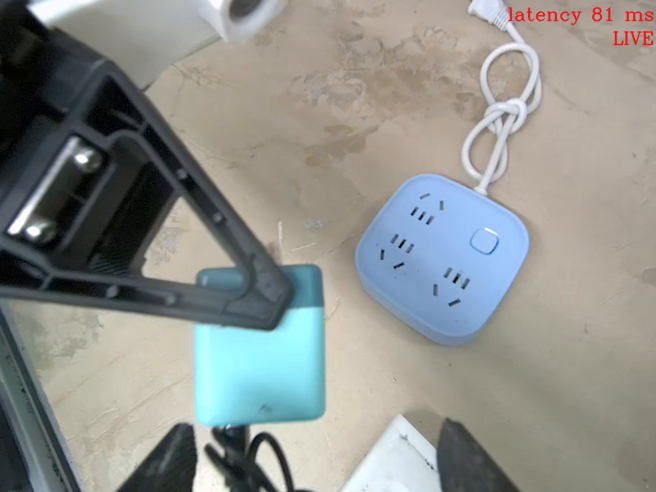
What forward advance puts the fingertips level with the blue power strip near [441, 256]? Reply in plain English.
6.3 in or so.
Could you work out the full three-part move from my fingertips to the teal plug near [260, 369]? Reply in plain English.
Move the gripper 0.6 in to the left, 0.1 in up and 0.9 in forward.
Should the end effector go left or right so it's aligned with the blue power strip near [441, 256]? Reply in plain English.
Right, that's it.
